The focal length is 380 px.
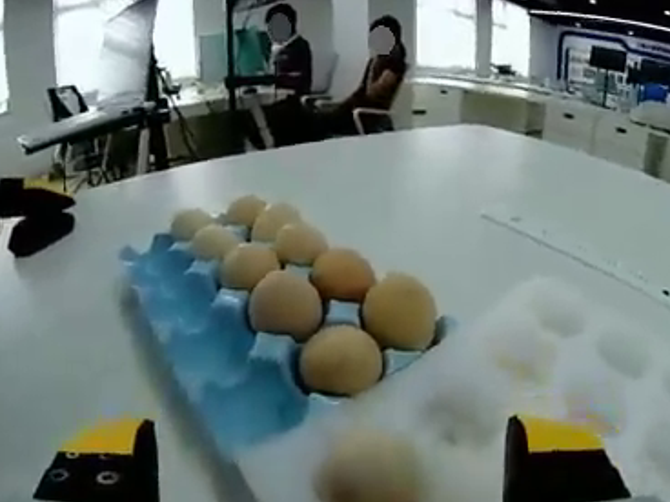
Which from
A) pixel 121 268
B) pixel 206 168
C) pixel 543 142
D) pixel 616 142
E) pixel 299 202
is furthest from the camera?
pixel 616 142

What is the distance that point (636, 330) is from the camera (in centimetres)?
19.1

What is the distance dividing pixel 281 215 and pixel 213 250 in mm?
64

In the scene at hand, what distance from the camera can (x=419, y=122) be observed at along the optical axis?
3.50 metres

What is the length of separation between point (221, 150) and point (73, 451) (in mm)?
2402

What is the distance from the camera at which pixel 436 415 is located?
0.15 m

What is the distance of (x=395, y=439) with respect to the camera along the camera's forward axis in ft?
0.44

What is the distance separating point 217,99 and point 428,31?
14.699ft

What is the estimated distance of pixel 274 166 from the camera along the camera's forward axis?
633 mm

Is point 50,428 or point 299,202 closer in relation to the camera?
point 50,428

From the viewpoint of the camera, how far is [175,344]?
19.7 cm

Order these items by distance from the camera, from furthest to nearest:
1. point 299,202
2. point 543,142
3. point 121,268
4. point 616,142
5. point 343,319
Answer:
point 616,142, point 543,142, point 299,202, point 121,268, point 343,319

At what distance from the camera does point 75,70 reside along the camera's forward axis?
3.32 m

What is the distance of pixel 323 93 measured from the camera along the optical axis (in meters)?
2.93

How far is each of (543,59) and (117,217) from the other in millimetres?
7826

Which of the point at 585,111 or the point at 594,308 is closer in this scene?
the point at 594,308

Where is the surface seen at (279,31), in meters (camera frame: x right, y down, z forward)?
(-0.412, -1.643, 2.526)

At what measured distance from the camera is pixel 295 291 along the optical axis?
0.21 meters

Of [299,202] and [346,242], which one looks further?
[299,202]

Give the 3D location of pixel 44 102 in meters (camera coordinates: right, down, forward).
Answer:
(-3.367, -1.709, 3.272)

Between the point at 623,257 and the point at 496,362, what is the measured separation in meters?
0.29

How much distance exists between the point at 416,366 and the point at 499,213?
12.68 inches

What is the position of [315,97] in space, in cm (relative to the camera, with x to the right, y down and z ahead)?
(-14.3, -117.1, 276.3)
